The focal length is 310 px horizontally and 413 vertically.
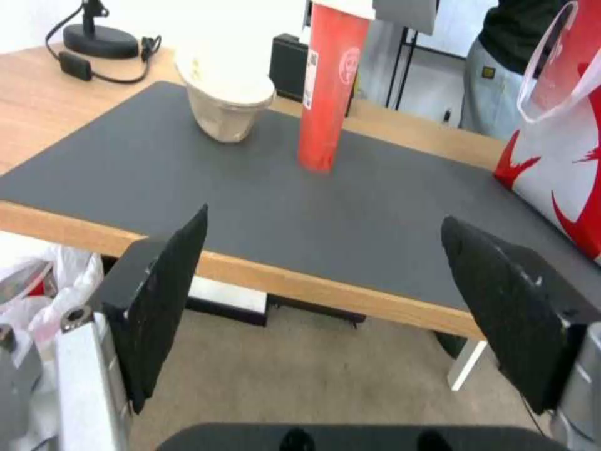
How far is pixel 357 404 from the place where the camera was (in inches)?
46.01

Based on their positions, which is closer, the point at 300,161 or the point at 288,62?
the point at 300,161

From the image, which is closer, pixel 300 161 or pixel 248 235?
pixel 248 235

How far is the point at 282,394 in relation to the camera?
112.7 cm

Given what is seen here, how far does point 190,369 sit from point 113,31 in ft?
2.748

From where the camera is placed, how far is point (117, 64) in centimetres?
64.9

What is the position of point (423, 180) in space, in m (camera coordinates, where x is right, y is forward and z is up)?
(0.222, 0.542, 0.061)

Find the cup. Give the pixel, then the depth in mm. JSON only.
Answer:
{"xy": [328, 88], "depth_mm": 414}

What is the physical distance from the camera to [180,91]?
23.53 inches

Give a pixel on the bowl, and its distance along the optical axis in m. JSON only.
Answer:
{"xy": [223, 104], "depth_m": 0.410}

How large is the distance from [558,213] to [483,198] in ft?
0.366

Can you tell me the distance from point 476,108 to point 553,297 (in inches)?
58.86

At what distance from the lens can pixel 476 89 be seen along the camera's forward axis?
131.9 cm

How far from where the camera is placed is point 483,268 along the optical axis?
3.99 inches

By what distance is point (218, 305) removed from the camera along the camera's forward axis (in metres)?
1.287

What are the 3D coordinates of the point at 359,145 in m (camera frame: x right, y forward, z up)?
(0.118, 0.602, 0.119)

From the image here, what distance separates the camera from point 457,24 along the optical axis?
2.942 metres

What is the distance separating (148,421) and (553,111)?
1.157 metres

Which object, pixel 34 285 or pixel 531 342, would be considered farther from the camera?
pixel 34 285
